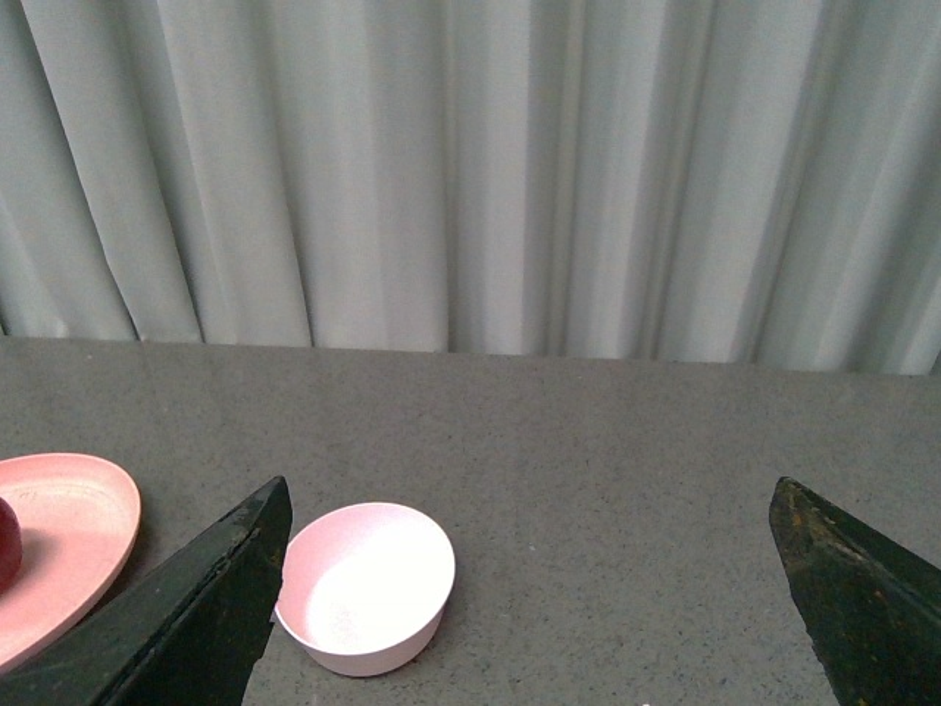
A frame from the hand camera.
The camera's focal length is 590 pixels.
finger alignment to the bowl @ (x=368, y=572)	left: 3 in and down: 11 in
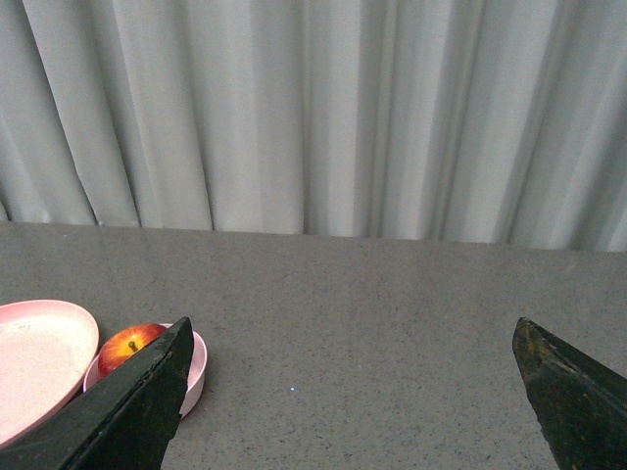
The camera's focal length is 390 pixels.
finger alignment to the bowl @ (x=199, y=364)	left: 5 in and down: 10 in
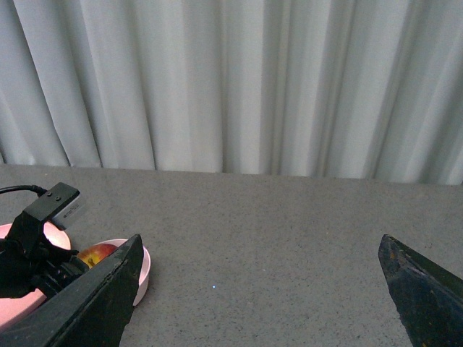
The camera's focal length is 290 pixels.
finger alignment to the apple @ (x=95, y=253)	left: 8 in and down: 9 in
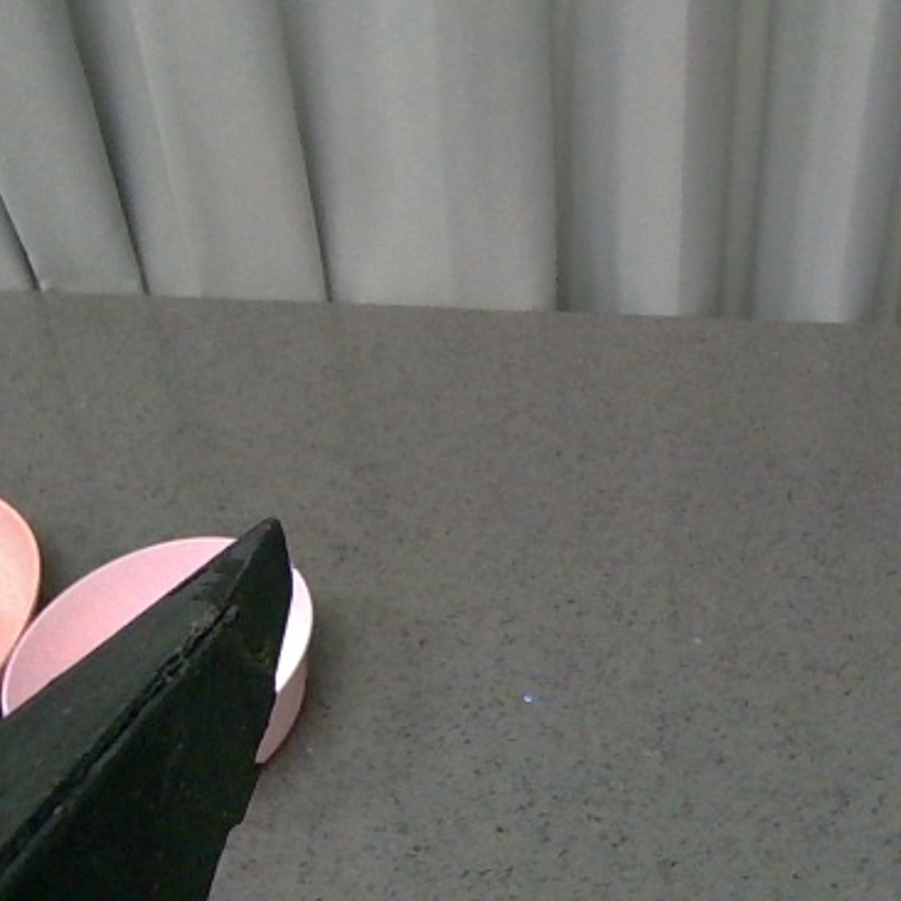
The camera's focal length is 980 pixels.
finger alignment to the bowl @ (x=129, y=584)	left: 9 in and down: 10 in
